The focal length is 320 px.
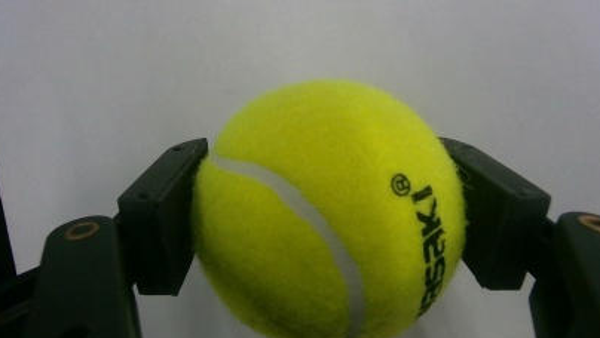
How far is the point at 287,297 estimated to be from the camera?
0.068 meters

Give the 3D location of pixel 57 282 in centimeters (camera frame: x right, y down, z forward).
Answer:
(-4.2, 2.0, 5.5)

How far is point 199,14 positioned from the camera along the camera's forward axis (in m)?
0.134

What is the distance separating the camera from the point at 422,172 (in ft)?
0.227

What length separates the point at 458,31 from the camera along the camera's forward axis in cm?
12.5

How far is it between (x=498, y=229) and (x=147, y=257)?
0.081 meters

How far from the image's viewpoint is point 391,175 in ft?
0.215

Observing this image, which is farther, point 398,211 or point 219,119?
point 219,119

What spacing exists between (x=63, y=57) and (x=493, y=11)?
7.01 inches

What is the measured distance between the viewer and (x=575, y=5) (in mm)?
123

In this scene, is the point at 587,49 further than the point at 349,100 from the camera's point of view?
Yes

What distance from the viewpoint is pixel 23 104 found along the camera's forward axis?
13.4 cm

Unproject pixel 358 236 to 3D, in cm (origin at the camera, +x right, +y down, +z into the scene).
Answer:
(1.1, 1.3, 6.4)

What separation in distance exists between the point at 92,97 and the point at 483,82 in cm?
15.6

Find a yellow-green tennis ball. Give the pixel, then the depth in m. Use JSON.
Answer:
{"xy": [330, 211], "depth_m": 0.064}

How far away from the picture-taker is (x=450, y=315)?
0.369 feet

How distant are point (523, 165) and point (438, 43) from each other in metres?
0.055
